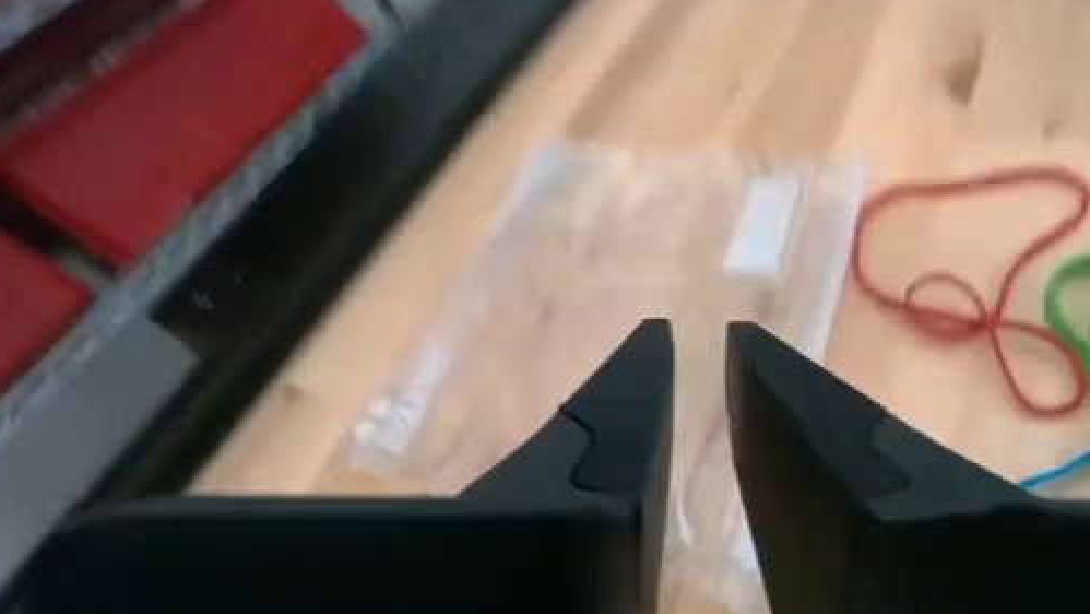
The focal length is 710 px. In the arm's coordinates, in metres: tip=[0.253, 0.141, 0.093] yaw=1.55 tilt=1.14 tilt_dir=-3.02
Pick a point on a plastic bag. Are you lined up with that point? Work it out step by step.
Plastic bag: pixel (695, 239)
Where the gripper would land if lowered vertically: (799, 573)
Gap right in the image ≈ -0.020 m
Gap up in the image ≈ 0.118 m
Image right, in the arm's axes = (cos(yaw), sin(yaw)) = (cos(1.55), sin(1.55)) = (0.021, 1.000)
Image up, in the arm's axes = (-sin(yaw), cos(yaw)) = (-1.000, 0.021)
Move = gap right × image right + gap up × image up = -0.020 × (0.021, 1.000) + 0.118 × (-1.000, 0.021) = (-0.118, -0.018) m
New position = tip + move = (0.253, 0.141) + (-0.118, -0.018) = (0.135, 0.123) m
Length of the move = √((-0.118)² + (-0.018)²) = 0.119 m
Lined up (within 0.02 m)? 0.119 ≥ 0.02, so no
